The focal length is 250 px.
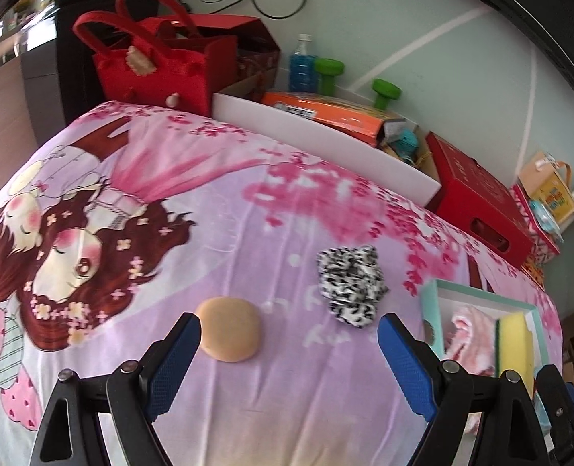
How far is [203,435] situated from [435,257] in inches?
12.73

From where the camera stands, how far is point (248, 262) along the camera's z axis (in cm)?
21.6

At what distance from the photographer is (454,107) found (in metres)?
0.479

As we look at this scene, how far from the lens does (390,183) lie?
14.55 inches

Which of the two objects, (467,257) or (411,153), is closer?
(467,257)

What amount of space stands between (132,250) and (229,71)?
35.7 centimetres

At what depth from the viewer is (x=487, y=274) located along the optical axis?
0.297 m

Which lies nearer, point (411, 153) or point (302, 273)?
point (302, 273)

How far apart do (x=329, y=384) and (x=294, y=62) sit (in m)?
0.628

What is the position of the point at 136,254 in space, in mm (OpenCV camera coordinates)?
(-134, 17, 190)

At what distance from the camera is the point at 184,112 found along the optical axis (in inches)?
14.37

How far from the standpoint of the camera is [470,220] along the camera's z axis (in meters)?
0.403

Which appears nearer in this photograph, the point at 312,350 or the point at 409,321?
the point at 312,350

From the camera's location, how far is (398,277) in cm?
24.8

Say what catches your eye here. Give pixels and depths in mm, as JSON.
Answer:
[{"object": "tray", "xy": [429, 299], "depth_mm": 219}, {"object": "table", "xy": [289, 415], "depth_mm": 142}]

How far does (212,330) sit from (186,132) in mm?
289

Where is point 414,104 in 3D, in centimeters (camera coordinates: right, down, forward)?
(32.9, -34.2, 52.1)

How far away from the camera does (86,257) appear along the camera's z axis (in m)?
0.171
